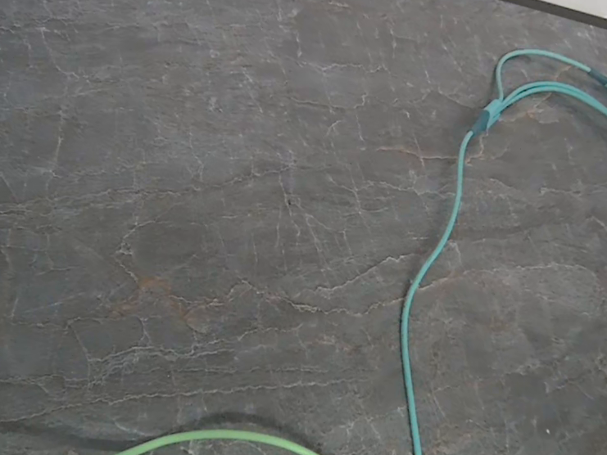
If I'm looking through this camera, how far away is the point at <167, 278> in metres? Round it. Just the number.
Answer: 0.30
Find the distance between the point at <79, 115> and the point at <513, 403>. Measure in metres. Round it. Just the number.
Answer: 0.29
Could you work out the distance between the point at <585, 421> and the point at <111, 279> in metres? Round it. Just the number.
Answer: 0.27
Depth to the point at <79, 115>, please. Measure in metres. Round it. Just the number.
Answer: 0.33
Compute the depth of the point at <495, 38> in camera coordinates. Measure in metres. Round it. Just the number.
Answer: 0.44
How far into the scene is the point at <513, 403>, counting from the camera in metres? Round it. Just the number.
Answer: 0.30
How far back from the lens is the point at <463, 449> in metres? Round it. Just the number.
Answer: 0.29
